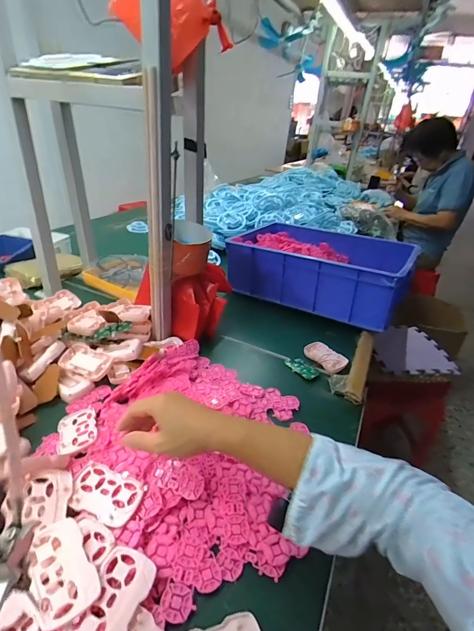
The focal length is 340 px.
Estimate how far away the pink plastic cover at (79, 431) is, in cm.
50.3
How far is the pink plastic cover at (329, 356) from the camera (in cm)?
72.5
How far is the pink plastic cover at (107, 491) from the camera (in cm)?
40.7
